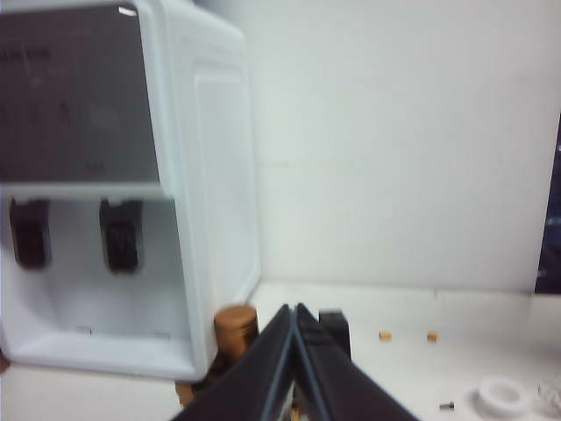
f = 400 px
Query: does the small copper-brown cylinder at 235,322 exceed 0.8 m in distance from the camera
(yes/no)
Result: no
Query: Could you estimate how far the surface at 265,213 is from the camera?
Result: 0.620 m
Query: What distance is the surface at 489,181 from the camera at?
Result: 0.550 m
